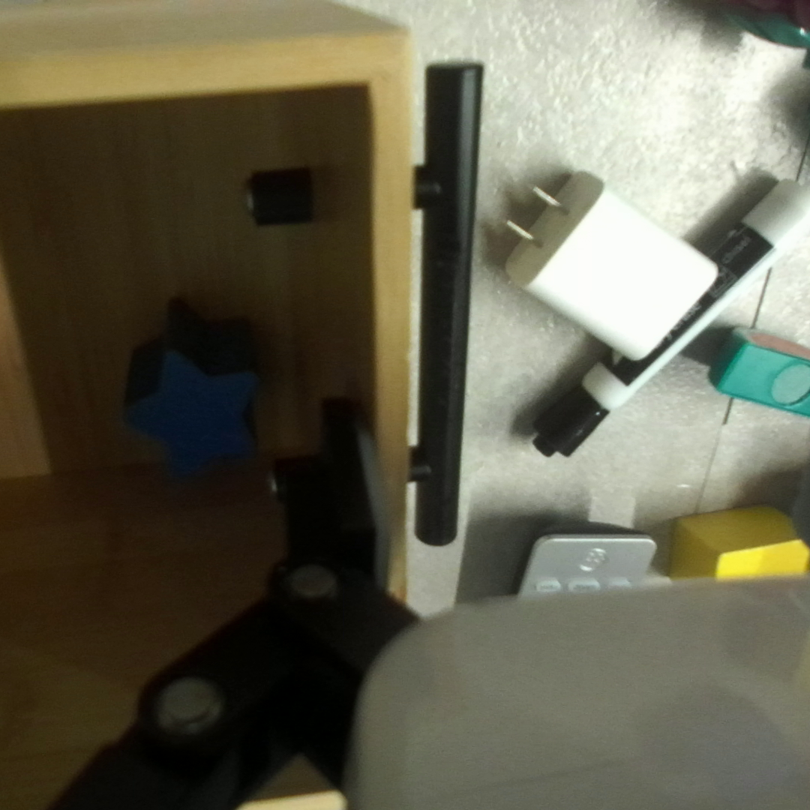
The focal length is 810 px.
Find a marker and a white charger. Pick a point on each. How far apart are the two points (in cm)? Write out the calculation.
Marker: pixel (791, 212), depth ≈ 26.1 cm
White charger: pixel (601, 262), depth ≈ 25.6 cm
Difference across the image ≈ 6.6 cm
Depth difference = 26.1 - 25.6 = 0.5 cm
Straight-line distance = √(difference across the image² + depth difference²) = √(6.6² + 0.5²) = 6.6 cm
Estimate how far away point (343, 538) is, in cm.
11.6
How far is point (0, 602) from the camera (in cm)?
23.2
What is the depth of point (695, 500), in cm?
33.9
